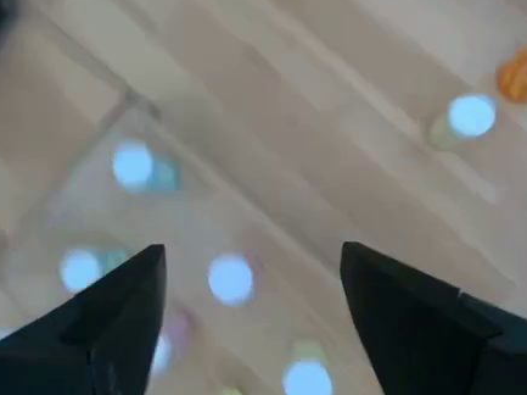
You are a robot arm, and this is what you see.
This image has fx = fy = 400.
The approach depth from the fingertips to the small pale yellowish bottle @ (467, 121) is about 157 millimetres.
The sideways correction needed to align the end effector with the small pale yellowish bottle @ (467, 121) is 146 millimetres to the right.
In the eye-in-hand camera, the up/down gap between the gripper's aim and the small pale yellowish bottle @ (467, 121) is 11 millimetres up.
